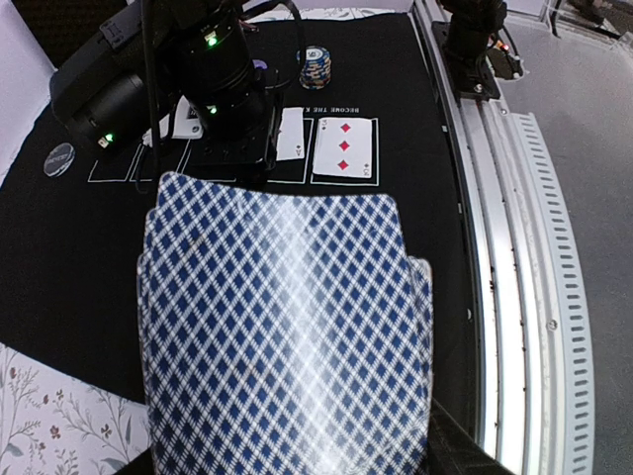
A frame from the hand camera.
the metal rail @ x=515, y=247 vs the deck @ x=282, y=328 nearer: deck
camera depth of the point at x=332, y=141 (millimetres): 369
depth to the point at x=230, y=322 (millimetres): 65
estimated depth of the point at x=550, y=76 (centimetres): 41
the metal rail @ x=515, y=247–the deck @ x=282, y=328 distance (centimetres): 32
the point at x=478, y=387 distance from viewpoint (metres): 0.25
